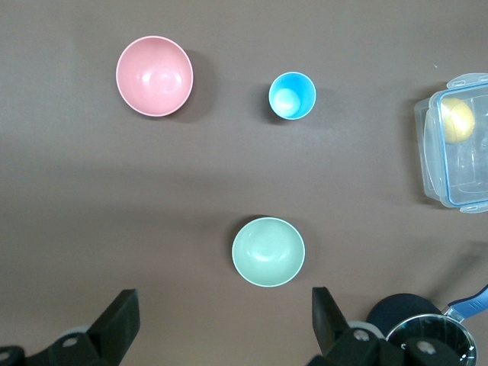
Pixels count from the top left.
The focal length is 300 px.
Which object has the smaller footprint in reality, the green bowl at 268,248 or the blue bowl at 292,91? the blue bowl
With the green bowl at 268,248 as the fixed target, is the blue bowl at 292,91 moved down or up in the image? down
